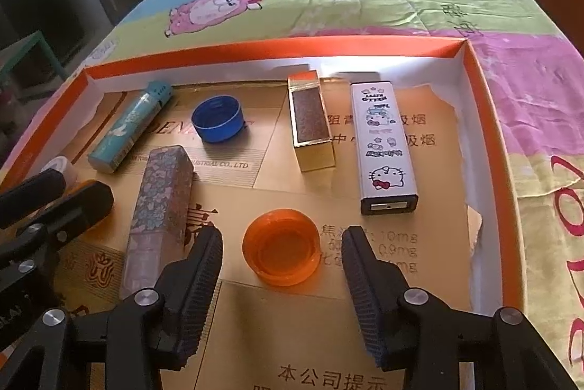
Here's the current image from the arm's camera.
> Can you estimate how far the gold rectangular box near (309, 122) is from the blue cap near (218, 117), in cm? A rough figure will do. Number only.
6
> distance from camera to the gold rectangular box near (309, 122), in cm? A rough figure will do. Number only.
16
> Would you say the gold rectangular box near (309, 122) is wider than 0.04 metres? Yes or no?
no
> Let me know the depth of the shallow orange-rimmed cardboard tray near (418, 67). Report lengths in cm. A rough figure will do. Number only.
18
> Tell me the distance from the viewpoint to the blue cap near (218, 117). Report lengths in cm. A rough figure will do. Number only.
19
